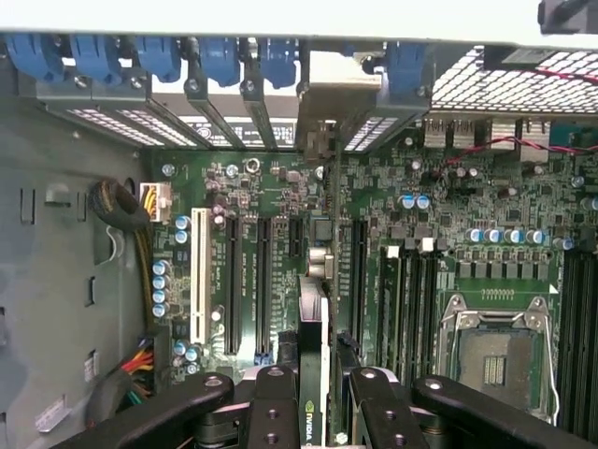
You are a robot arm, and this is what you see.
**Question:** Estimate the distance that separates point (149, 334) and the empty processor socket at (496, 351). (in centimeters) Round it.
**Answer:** roughly 23 centimeters

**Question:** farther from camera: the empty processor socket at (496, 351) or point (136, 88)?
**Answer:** the empty processor socket at (496, 351)

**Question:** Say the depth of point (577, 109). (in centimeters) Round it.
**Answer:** roughly 20 centimeters

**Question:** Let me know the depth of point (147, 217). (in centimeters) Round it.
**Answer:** roughly 20 centimeters

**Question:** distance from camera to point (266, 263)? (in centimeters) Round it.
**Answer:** roughly 24 centimeters

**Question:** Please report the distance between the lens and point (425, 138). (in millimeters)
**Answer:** roughly 225 millimeters

